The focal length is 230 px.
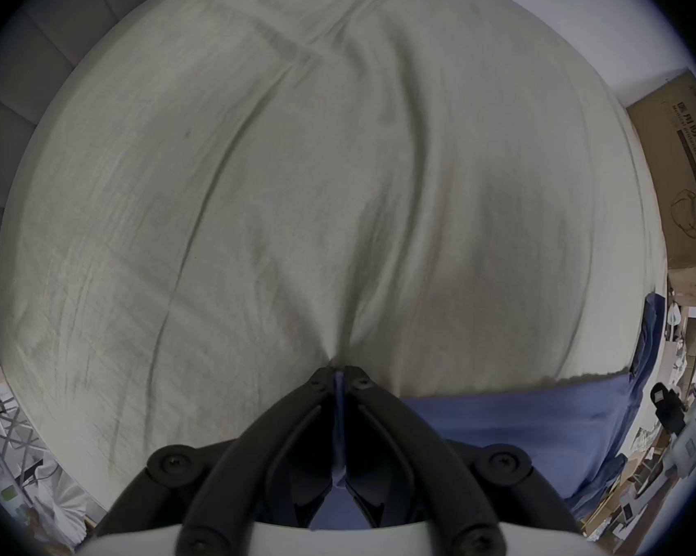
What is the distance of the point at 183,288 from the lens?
104 mm

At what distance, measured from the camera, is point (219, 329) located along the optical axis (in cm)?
10.7

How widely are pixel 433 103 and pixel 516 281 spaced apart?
12.8 centimetres

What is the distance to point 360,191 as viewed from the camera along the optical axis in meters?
0.114

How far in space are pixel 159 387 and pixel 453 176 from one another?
0.710 ft

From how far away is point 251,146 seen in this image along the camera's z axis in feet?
0.359

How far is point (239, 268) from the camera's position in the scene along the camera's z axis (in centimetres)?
10.8

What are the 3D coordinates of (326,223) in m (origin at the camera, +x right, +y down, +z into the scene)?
(-0.011, -0.027, 0.114)

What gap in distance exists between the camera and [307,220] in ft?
0.371

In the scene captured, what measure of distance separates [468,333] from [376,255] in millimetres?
72

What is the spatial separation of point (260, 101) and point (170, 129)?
67 mm

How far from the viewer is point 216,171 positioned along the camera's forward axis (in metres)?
0.107

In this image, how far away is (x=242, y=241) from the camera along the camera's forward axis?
107 millimetres

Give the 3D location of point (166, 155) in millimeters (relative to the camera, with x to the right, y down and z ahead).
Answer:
(-116, -79, 105)

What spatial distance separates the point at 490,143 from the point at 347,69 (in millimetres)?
110

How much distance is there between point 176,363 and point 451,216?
17.5 centimetres

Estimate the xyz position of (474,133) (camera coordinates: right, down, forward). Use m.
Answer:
(0.086, -0.096, 0.122)

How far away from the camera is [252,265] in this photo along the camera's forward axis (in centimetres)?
11.0
